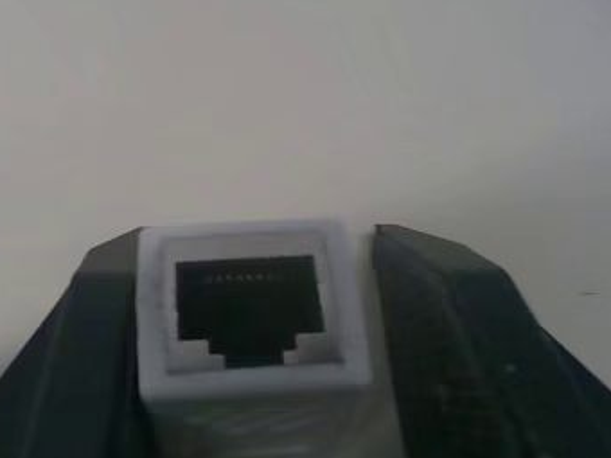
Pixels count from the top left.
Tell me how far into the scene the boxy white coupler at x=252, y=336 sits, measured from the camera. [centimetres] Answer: Its depth is about 7.4 centimetres.
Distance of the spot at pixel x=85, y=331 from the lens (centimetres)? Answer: About 6.9 centimetres from the camera.
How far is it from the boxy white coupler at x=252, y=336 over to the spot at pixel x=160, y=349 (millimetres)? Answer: Around 10 millimetres.
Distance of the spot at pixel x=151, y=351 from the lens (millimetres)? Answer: It's roughly 70 millimetres from the lens.
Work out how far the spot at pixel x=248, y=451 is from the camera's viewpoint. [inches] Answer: It's roughly 3.4 inches from the lens.
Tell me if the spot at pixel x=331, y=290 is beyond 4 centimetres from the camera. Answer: yes
